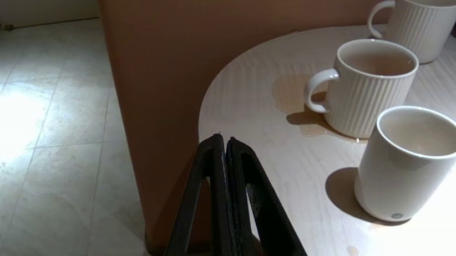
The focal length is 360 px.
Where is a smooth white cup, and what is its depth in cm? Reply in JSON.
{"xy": [417, 142], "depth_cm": 37.7}
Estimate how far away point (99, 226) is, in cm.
133.3
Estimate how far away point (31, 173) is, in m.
1.526
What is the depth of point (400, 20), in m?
0.584
